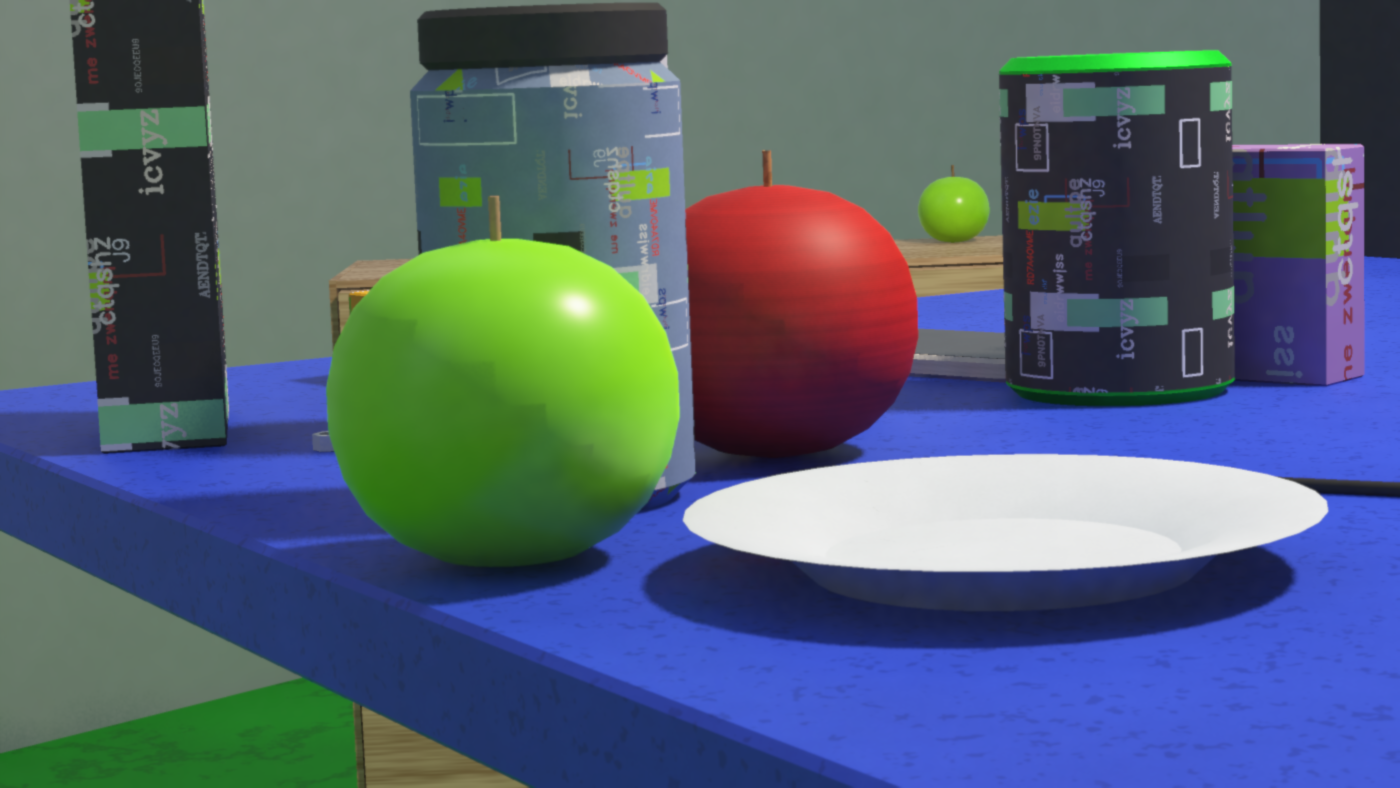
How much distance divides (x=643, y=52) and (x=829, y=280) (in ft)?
0.296

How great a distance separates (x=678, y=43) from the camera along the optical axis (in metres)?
4.114

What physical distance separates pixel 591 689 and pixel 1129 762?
0.116 metres

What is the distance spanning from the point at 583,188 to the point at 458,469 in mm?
106

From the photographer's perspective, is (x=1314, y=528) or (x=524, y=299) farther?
(x=1314, y=528)

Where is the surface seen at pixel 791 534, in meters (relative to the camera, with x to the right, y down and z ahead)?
(0.020, 0.031, 0.567)

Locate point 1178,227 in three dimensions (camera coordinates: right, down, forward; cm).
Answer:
(14.9, -5.2, 79.2)

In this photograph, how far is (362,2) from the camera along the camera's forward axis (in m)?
3.645

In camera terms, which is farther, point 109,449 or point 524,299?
point 109,449

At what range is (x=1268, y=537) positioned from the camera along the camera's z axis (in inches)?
20.21

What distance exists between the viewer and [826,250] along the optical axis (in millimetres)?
693

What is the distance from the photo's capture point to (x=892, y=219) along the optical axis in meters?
4.533

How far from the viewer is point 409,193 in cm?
373.1

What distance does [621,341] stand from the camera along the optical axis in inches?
22.05

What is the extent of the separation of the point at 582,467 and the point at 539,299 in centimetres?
3.8

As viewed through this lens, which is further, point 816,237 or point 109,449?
point 109,449

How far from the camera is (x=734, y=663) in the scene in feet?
1.590

